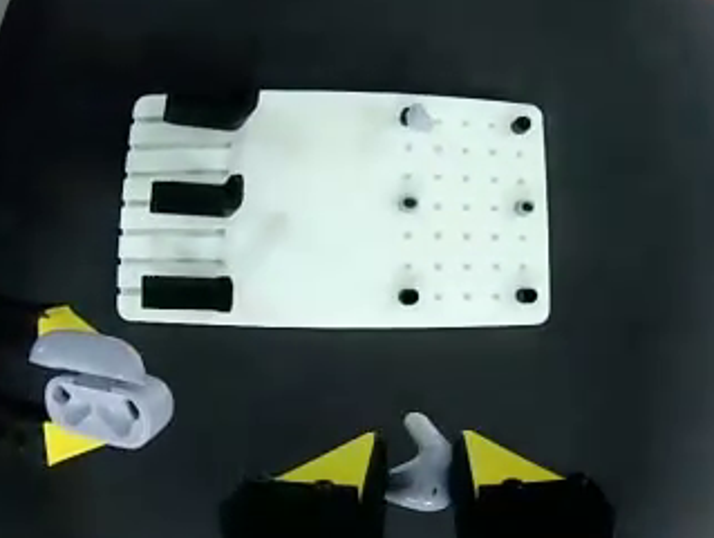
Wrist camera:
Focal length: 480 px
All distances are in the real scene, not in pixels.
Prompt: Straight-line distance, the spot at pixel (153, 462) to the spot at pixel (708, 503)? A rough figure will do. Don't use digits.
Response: nineteen inches

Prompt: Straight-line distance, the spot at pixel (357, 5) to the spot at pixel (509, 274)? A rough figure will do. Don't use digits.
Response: nine inches

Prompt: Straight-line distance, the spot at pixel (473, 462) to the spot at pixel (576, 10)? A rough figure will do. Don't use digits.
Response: fifteen inches

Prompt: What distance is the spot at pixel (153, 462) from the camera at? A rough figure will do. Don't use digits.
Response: twelve inches

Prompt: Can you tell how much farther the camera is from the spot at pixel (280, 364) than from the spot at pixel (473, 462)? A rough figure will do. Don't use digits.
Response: eight inches

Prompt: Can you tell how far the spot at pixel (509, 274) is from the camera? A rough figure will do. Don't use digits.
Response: twelve inches

